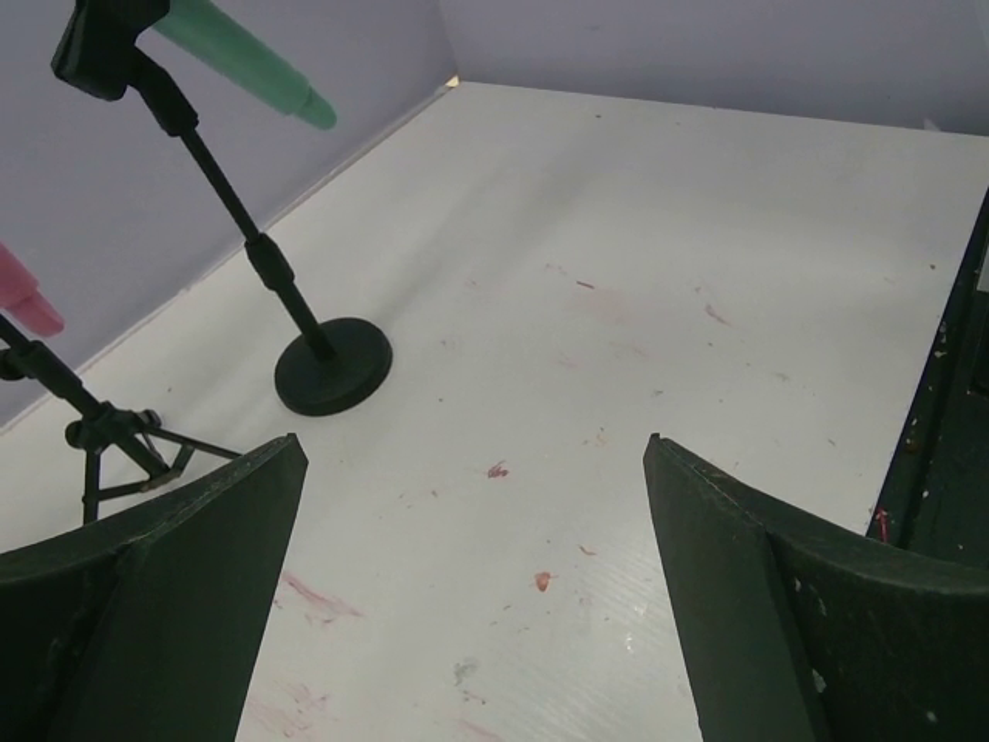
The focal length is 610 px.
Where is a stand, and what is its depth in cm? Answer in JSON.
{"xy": [104, 425], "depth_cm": 43.1}
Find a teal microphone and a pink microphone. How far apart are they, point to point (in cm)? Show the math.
Teal microphone: pixel (241, 65), depth ≈ 38.6 cm
Pink microphone: pixel (22, 300), depth ≈ 41.8 cm
Gap across the image ≈ 22.3 cm
Depth gap = 41.8 − 38.6 = 3.2 cm
Distance = √(gap across the image² + depth gap²) = √(22.3² + 3.2²) = 22.5 cm
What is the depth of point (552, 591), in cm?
38.7
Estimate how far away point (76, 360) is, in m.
0.650
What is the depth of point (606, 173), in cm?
69.1
